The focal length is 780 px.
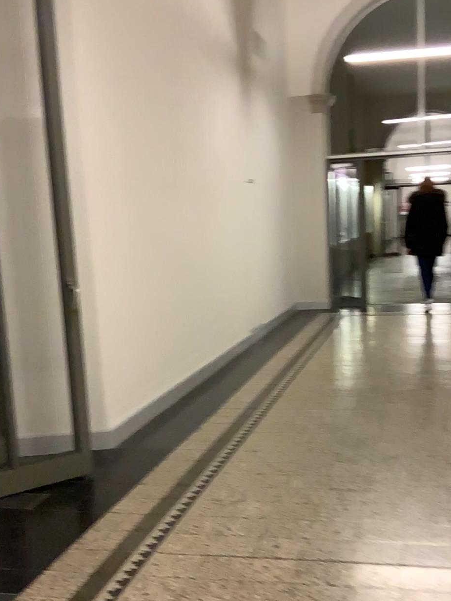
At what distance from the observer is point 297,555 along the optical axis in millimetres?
3077

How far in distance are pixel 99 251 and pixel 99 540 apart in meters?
1.80

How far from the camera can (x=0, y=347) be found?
464 cm

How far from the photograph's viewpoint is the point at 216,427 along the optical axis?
15.6ft

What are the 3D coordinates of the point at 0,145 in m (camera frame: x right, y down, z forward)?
(-1.27, -0.87, 4.54)

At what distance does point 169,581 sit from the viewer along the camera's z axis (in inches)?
116

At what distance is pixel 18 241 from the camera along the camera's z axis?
4607mm

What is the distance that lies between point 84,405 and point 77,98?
5.66 feet

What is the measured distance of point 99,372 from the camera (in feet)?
14.5

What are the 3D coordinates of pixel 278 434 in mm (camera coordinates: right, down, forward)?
(314, 795, 4557)

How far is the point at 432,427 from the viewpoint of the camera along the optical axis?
4.57 metres

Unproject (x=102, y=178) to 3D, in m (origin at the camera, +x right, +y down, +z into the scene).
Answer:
(-0.70, -0.70, 4.56)

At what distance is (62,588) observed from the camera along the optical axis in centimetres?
287

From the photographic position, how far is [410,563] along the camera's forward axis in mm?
2979
